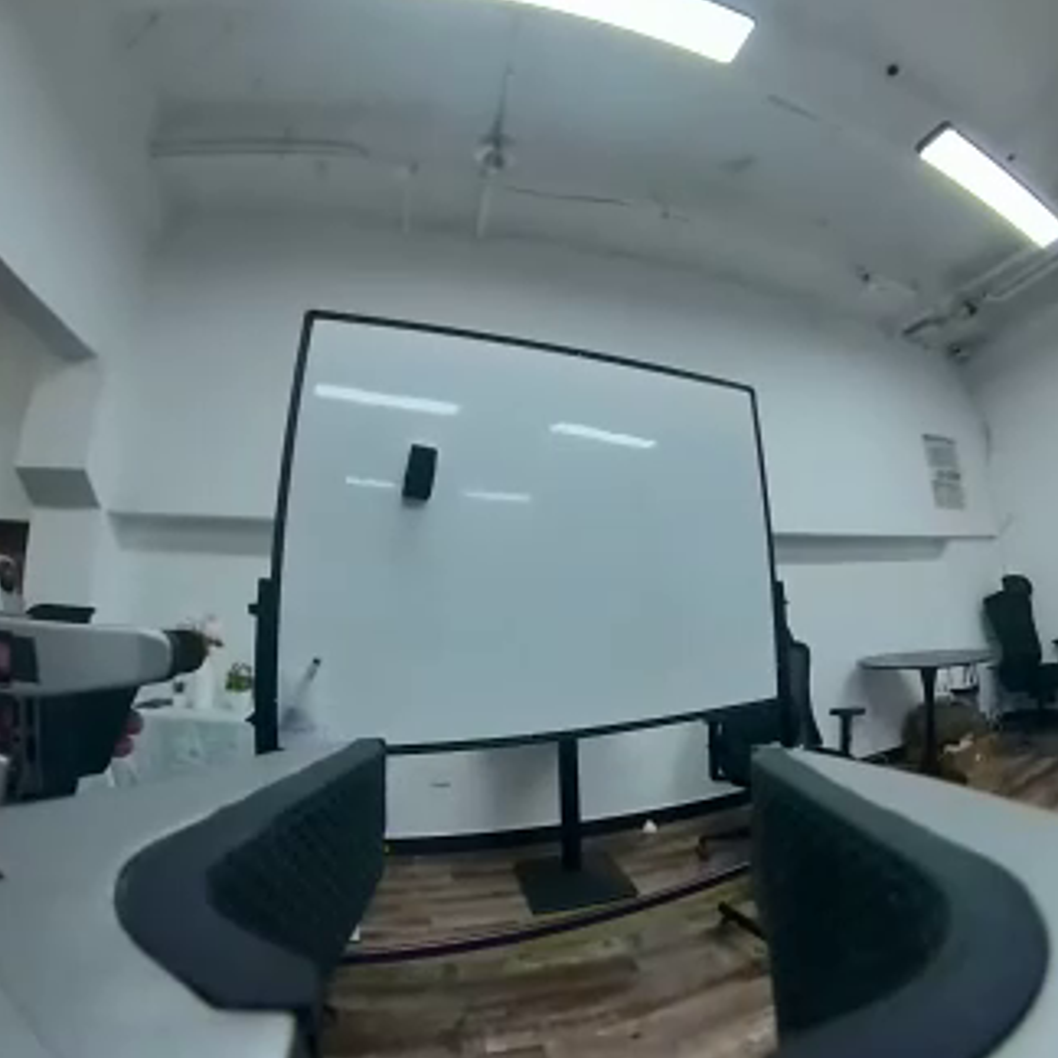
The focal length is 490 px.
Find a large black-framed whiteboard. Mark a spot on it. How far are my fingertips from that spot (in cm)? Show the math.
Where the fingertips would meet: at (530, 739), depth: about 10.7 cm
Large black-framed whiteboard: at (527, 533), depth: about 106.0 cm
Forward = object depth - fingertip depth = 106.0 - 10.7 = 95.3 cm
Right of the fingertips: about -6.6 cm
Down from the fingertips: about 0.4 cm
Distance = sqrt(forward^2 + right^2 + down^2) = sqrt(95.3^2 + (-6.6)^2 + 0.4^2) = 95.5 cm
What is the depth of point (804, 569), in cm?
269.9
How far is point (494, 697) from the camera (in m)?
0.955
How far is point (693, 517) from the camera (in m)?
1.238
